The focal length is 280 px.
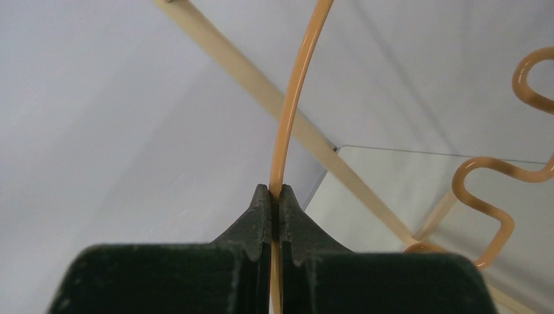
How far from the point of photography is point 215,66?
0.713 metres

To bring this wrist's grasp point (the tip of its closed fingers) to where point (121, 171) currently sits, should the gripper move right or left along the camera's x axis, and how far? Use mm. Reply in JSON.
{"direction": "left", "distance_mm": 354}

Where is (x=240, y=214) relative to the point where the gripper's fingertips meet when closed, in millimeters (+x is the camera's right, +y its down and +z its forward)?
(-110, 145, 649)

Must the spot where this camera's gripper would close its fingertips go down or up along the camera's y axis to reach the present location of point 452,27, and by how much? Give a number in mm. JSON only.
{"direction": "up", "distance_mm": 181}

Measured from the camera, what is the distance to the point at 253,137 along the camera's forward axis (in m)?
0.793

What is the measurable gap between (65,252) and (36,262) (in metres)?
0.047

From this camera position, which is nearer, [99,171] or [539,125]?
[539,125]

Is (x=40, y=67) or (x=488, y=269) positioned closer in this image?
(x=488, y=269)

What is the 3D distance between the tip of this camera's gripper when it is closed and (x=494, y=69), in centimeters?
38.8

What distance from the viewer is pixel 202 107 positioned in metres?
0.709

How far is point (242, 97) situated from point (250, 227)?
701mm

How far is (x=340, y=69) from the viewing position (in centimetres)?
55.8

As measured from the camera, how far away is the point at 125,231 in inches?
25.65

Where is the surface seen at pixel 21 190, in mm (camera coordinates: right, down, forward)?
(-504, 65, 545)

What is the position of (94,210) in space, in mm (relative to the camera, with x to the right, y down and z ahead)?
(-407, 118, 613)

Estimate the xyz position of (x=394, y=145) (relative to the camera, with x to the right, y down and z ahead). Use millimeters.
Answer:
(285, -29, 694)

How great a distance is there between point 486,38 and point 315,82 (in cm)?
35.4

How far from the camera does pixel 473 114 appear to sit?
461 millimetres

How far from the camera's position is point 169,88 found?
2.176ft

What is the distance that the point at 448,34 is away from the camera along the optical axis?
0.365m

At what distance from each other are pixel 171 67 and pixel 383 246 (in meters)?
0.621

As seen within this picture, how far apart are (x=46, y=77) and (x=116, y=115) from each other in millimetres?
137

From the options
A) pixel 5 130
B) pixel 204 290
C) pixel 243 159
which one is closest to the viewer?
pixel 204 290

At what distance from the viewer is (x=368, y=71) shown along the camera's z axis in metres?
0.514

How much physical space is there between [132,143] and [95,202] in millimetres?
149

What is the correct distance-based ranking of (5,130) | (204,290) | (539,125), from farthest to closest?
(5,130), (539,125), (204,290)

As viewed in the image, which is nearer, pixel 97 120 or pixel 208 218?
pixel 97 120
